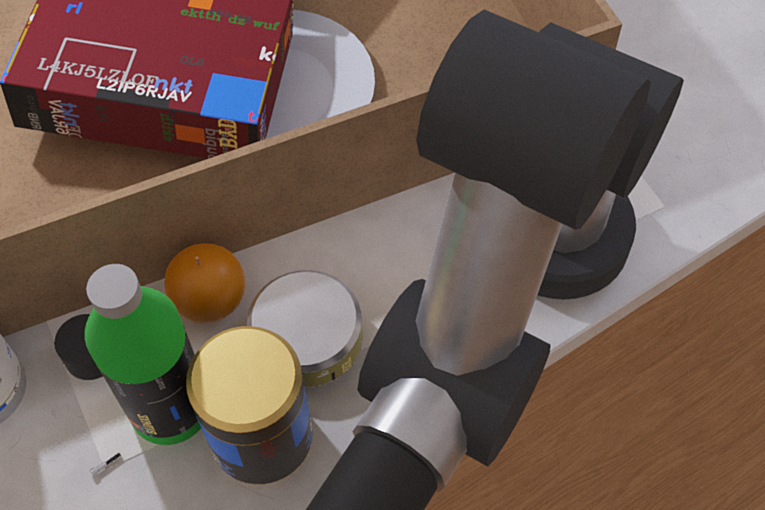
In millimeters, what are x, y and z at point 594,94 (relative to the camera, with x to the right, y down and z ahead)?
(105, -79, 527)

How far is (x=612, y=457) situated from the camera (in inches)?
59.21

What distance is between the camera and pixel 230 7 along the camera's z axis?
891 millimetres

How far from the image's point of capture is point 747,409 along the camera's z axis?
5.044ft

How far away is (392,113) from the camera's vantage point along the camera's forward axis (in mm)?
789

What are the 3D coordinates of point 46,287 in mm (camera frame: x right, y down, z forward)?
(-249, 24, 791)

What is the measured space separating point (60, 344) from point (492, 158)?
1.292 feet

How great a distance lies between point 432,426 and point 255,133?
0.309 m

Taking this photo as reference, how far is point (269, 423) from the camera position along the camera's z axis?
0.670 meters

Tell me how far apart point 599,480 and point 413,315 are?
914mm

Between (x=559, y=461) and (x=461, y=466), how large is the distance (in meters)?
0.138

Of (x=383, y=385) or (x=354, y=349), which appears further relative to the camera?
(x=354, y=349)

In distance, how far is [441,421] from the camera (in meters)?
0.640

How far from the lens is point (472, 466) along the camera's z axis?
1500 millimetres

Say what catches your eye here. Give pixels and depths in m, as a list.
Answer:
- bolt [103,464]: 0.763 m

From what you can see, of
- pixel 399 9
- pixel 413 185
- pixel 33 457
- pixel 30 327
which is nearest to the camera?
pixel 33 457

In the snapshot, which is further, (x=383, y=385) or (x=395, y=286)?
(x=395, y=286)

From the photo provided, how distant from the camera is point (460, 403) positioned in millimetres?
645
